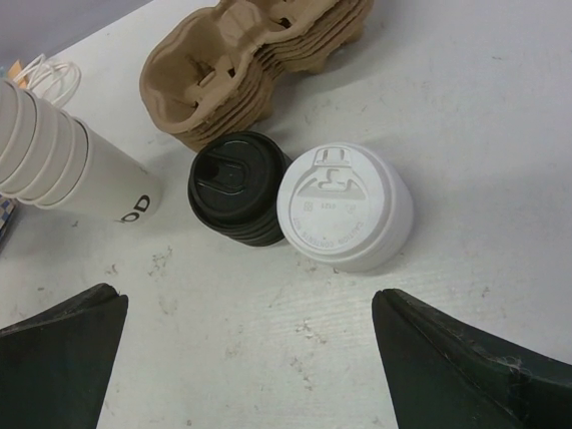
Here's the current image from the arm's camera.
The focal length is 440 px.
farther one between the black lid located at (238, 167) and the white lid located at (345, 199) - the black lid
3D distance between the white lid located at (345, 199) and the black lid located at (238, 167) - 3.7 in
the white lid located at (345, 199) width across - 3.9 in
